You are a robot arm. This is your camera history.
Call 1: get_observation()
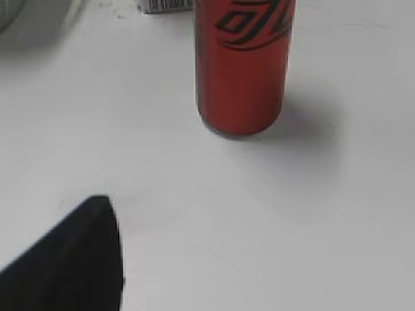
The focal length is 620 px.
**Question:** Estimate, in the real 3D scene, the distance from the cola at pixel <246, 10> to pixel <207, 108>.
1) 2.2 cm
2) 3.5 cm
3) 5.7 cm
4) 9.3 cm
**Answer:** 4)

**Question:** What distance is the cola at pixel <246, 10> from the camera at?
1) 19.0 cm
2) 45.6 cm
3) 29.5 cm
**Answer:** 3)

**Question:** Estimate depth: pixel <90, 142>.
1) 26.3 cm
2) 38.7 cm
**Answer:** 2)

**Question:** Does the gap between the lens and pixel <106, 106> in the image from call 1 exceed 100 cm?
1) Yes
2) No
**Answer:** 2)

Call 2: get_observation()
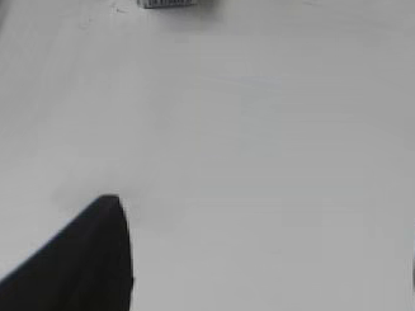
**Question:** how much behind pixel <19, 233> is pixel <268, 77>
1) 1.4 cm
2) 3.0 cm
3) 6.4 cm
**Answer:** 3)

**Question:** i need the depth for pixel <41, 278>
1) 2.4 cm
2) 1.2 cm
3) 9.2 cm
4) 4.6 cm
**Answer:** 3)

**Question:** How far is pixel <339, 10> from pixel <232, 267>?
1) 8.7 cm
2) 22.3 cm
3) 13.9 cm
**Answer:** 2)

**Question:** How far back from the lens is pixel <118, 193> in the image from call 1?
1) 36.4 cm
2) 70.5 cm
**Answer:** 1)

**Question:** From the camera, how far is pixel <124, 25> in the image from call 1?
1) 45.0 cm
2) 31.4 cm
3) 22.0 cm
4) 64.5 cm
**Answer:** 1)

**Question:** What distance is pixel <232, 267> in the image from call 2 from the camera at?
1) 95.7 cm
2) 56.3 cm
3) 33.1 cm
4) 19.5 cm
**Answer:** 3)

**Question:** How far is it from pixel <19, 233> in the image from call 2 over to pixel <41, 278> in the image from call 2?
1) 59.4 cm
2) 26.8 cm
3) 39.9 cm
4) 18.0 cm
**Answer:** 2)

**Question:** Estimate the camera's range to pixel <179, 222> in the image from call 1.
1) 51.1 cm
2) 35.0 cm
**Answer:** 2)

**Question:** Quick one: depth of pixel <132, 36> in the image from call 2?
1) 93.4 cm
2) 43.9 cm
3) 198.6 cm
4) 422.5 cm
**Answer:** 2)

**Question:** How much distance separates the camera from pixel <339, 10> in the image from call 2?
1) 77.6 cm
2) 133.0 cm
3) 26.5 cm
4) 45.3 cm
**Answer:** 4)

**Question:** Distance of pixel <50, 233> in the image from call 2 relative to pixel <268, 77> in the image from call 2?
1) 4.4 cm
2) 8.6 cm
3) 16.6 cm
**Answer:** 3)

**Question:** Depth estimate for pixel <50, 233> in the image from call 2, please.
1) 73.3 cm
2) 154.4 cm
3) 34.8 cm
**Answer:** 3)

